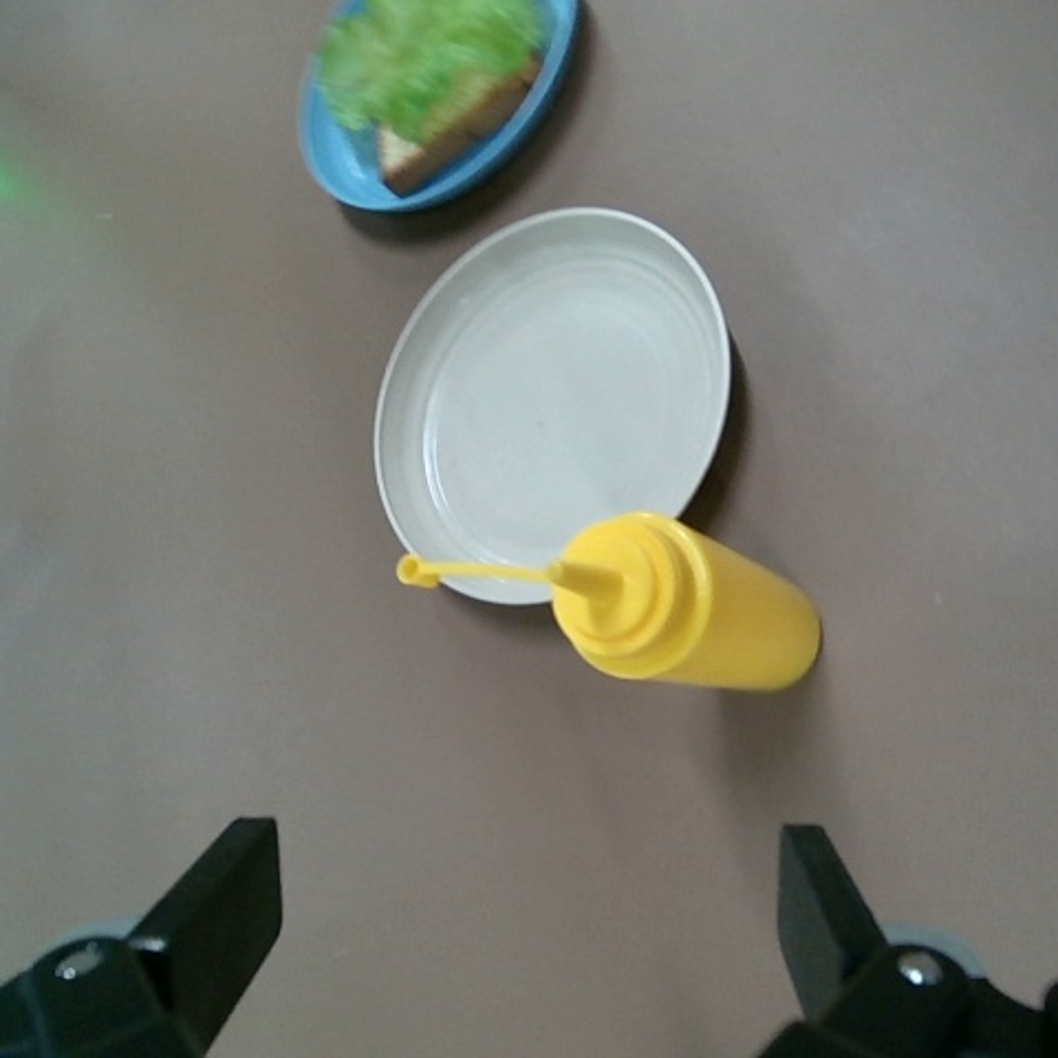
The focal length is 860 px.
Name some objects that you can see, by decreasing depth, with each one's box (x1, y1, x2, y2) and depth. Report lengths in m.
- blue plate: [300, 0, 580, 212], 0.530 m
- green lettuce: [320, 0, 544, 143], 0.494 m
- bread slice: [377, 55, 540, 196], 0.473 m
- white plate: [375, 207, 730, 566], 0.430 m
- yellow squeeze bottle: [399, 514, 822, 690], 0.225 m

